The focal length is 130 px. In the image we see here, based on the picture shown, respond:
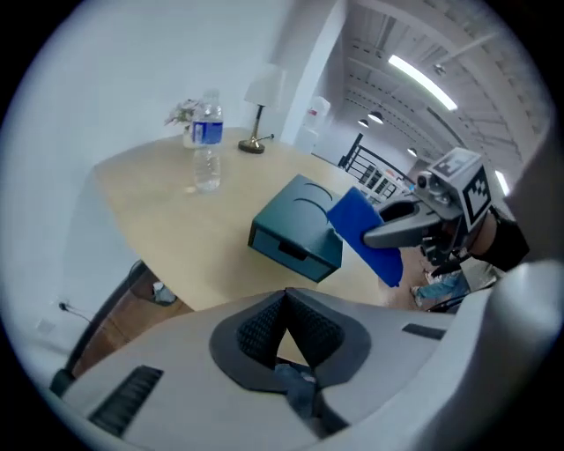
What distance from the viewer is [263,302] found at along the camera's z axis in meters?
0.08

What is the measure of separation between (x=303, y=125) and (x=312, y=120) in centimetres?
14.2

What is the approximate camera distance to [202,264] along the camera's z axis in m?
0.18

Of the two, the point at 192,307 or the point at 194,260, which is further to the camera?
the point at 194,260

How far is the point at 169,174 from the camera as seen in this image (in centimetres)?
29.9

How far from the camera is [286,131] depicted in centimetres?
122.7

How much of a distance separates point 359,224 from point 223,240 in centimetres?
22.0

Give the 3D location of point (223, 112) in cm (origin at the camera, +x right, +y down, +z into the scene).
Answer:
(-40.5, -75.6, 70.3)

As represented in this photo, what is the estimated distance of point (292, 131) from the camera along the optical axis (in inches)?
53.92

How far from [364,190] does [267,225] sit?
12.293 feet

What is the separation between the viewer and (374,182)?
3.09 meters

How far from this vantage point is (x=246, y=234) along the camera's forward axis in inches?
9.95

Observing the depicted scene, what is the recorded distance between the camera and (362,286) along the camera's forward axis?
0.25 m

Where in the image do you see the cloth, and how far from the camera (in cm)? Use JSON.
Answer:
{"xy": [354, 219], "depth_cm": 15.8}

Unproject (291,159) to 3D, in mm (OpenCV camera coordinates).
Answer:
(43, -333, 657)

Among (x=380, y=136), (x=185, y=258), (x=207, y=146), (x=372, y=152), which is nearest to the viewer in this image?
(x=185, y=258)

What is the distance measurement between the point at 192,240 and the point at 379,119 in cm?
517.3

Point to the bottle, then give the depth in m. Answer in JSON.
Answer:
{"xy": [207, 141], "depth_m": 0.217}

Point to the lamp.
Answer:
(262, 99)

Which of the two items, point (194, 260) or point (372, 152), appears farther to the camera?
point (372, 152)

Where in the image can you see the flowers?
[183, 113]

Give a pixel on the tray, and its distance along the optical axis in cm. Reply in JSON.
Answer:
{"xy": [295, 231], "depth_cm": 20.4}
